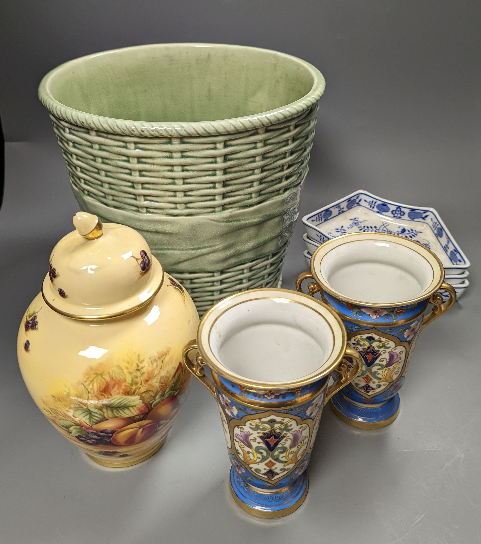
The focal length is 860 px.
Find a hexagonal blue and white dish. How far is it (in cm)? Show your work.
Position in the image: (386, 222)
Endpoints: (307, 214), (467, 259)
Span in the image = √((467 - 307)² + (259 - 214)²) = 166 px
True span ≈ 18.8 cm
Distance from the camera = focal length × true span / span in the image = 860 × 18.8 / 166 = 97.4 cm
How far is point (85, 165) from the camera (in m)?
0.70
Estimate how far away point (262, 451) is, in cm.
62.3
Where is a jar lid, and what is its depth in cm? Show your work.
Position in the image: (100, 270)
Endpoints: (44, 280), (159, 263)
Span in the image = √((159 - 44)² + (280 - 263)²) = 116 px
True span ≈ 8.1 cm
Distance from the camera = focal length × true span / span in the image = 860 × 8.1 / 116 = 60.1 cm
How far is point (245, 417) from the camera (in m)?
0.60
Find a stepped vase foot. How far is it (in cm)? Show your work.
Position in the image: (268, 498)
Endpoints: (232, 495), (304, 498)
Span in the image = √((304 - 232)² + (498 - 495)²) = 72 px
True span ≈ 5.7 cm
Distance from the camera = focal length × true span / span in the image = 860 × 5.7 / 72 = 68.1 cm
